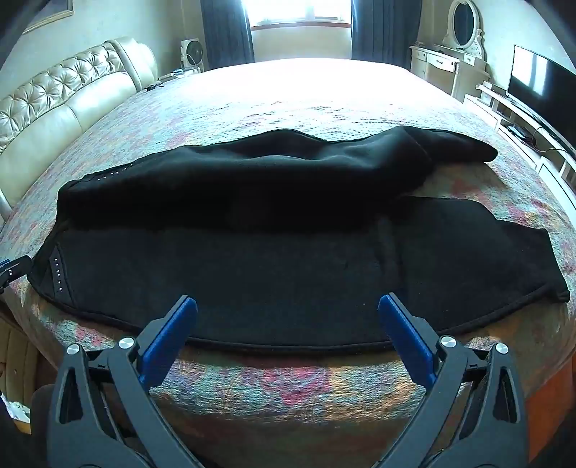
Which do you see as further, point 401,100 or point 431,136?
point 401,100

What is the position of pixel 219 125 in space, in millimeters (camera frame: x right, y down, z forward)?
(-150, -232, 418)

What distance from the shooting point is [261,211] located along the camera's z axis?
0.229 meters

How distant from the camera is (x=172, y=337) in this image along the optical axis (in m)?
0.082

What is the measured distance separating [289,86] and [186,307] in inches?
27.79

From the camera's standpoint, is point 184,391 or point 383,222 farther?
point 383,222

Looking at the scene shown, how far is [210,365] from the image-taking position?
0.134m

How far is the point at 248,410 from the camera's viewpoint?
11.2 cm

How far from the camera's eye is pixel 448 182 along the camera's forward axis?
0.816 ft

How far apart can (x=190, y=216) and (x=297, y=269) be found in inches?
5.38

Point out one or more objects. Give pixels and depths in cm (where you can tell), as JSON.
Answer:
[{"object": "TV", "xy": [540, 83]}, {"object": "pants", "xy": [288, 259], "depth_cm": 19.0}, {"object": "oval mirror", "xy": [464, 25]}]

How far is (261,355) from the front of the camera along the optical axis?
14.0 cm

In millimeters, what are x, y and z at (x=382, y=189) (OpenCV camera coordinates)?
(102, -47, 224)

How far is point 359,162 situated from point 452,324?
191mm

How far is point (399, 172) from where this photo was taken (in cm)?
22.4

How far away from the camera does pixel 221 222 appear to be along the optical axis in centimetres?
22.2

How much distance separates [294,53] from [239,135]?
9.692 ft

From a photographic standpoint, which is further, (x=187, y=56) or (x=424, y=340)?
(x=187, y=56)
